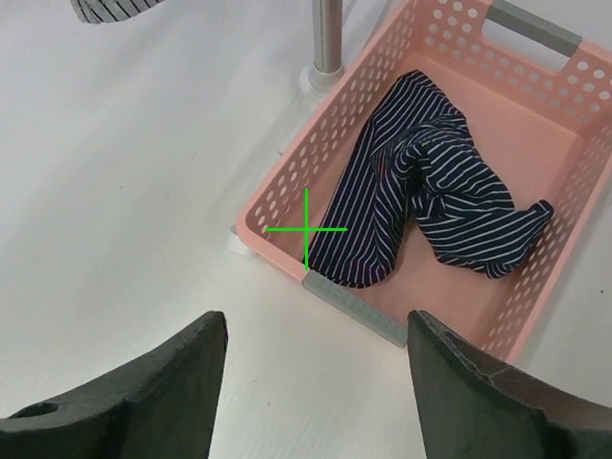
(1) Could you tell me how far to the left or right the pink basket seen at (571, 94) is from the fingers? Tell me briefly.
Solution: Roughly 22.5 cm to the right.
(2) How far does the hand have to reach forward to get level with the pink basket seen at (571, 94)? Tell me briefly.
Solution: The pink basket seen at (571, 94): 30.3 cm.
